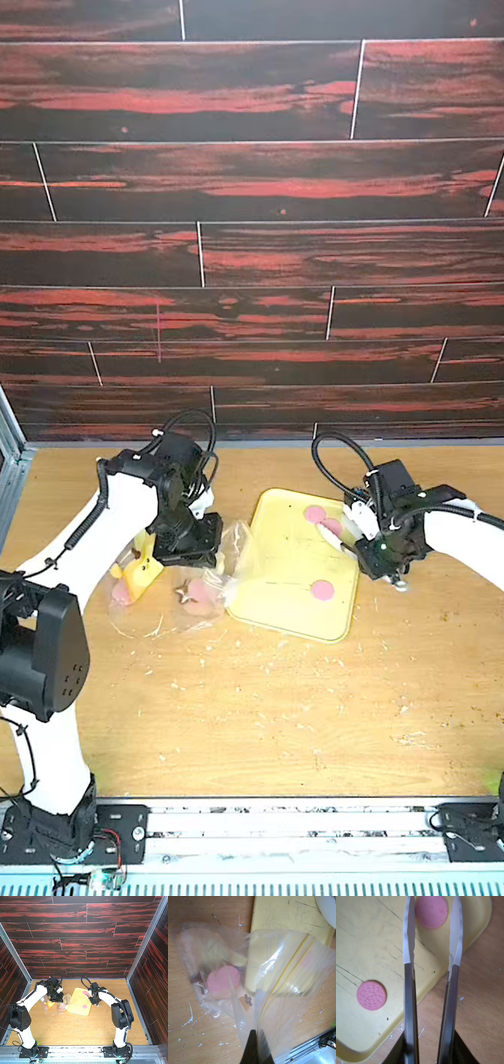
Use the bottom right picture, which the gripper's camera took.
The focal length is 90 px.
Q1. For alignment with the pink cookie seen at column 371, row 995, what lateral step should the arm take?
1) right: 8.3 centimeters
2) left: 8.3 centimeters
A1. 2

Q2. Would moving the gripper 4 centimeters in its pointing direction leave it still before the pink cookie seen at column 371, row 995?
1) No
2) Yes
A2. 2

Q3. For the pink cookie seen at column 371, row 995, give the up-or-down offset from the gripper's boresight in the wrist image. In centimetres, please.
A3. up: 0.5 centimeters

